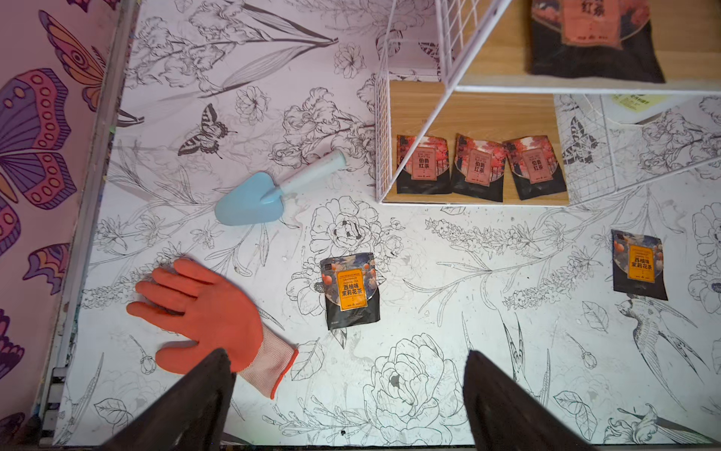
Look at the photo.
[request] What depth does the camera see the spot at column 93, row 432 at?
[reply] About 31.4 centimetres from the camera.
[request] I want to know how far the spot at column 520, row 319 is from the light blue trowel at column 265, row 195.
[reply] My estimate is 40.5 centimetres.
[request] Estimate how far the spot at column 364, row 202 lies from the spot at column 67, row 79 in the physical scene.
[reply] It's about 47.5 centimetres.
